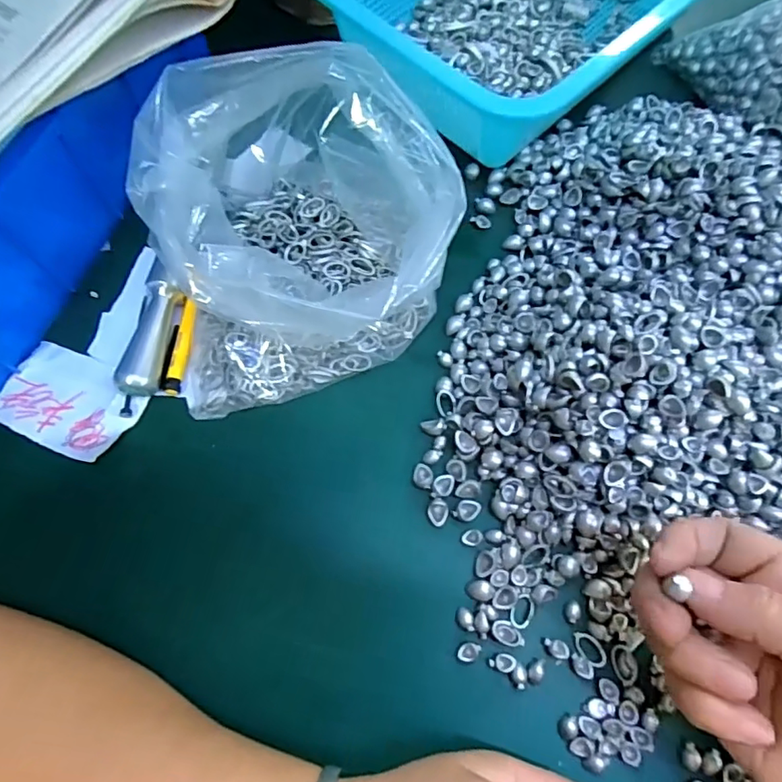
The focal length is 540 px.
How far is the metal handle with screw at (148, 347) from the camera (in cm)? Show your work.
Opposite edges: (161, 277), (125, 416)
True size ≈ 7.8 cm
Size in pixels = √((161 − 125)² + (416 − 277)²) = 144 px
Depth = focal length × true size / size in pixels = 540 × 7.8 / 144 = 29.2 cm
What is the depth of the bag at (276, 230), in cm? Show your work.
Opposite edges: (288, 44), (285, 402)
True size ≈ 18.5 cm
Size in pixels = √((288 − 285)² + (402 − 44)²) = 358 px
Depth = focal length × true size / size in pixels = 540 × 18.5 / 358 = 27.9 cm
